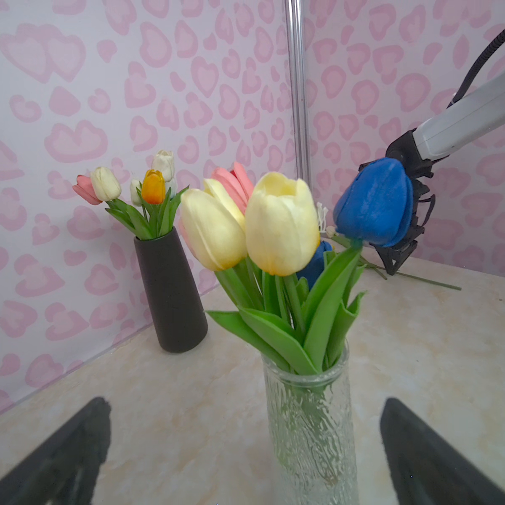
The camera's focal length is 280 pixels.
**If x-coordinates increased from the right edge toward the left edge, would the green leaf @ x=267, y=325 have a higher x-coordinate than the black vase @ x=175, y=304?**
No

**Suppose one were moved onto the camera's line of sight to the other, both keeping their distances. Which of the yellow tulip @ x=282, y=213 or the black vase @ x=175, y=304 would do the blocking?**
The yellow tulip

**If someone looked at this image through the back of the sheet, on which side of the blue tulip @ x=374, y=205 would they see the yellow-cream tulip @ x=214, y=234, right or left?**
Right

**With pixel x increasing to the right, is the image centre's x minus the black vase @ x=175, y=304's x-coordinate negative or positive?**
Positive

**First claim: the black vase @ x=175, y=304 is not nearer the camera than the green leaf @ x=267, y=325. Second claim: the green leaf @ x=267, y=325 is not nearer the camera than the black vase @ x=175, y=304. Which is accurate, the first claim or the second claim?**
The first claim

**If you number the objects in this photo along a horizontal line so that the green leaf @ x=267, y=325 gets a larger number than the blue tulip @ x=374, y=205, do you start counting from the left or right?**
Right

